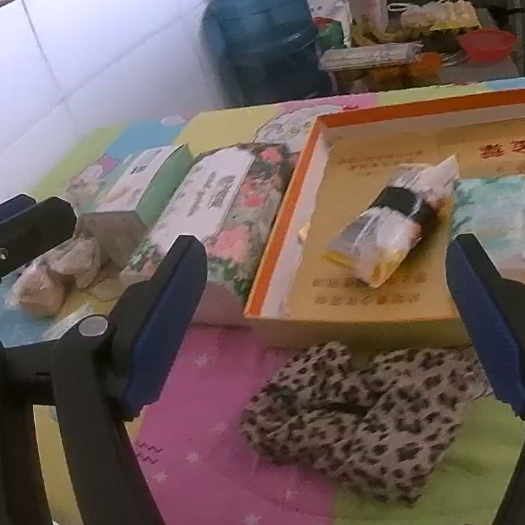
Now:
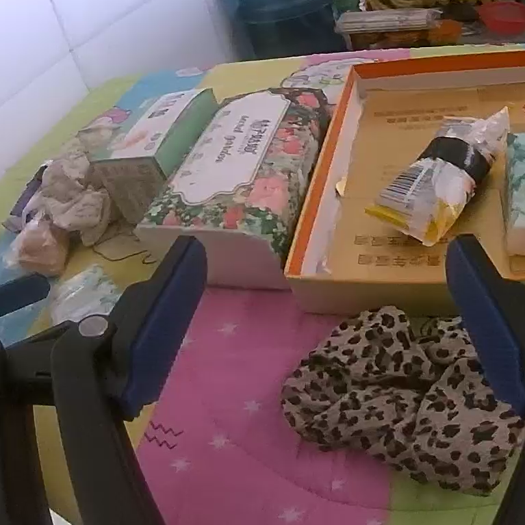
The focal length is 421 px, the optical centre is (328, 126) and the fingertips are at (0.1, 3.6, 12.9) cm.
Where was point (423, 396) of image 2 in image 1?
[360, 419]
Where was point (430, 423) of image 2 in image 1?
[362, 442]
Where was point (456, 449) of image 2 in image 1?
[384, 465]
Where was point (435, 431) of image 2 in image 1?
[366, 450]
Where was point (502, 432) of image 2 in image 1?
[424, 453]
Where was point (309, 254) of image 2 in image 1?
[269, 296]
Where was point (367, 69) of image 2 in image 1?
[333, 119]
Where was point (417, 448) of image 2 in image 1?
[351, 464]
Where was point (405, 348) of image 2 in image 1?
[344, 378]
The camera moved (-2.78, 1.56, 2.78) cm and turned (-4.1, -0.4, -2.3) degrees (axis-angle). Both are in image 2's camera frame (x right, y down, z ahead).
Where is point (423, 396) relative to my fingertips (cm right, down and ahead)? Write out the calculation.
Same point in image 1: (360, 419)
Lens distortion: too large to triangulate
Depth by eye ≈ 14.4 cm
Right of the camera ≈ 3.9 cm
Down from the camera ≈ 11.1 cm
From the fingertips = (right, down, depth) − fingertips = (3.9, 11.1, 14.4) − (0.1, 3.6, 12.9) = (3.8, 7.5, 1.5) cm
If I closed now, would that point be between the fingertips? no
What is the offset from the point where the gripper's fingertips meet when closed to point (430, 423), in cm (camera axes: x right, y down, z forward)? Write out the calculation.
Same point in image 1: (362, 442)
Lens distortion: too large to triangulate
Depth by eye ≈ 12.7 cm
Right of the camera ≈ 3.9 cm
Down from the camera ≈ 11.2 cm
From the fingertips = (right, down, depth) − fingertips = (3.9, 11.2, 12.7) − (0.1, 3.6, 12.9) = (3.8, 7.6, -0.2) cm
If I closed now, would that point be between the fingertips? no
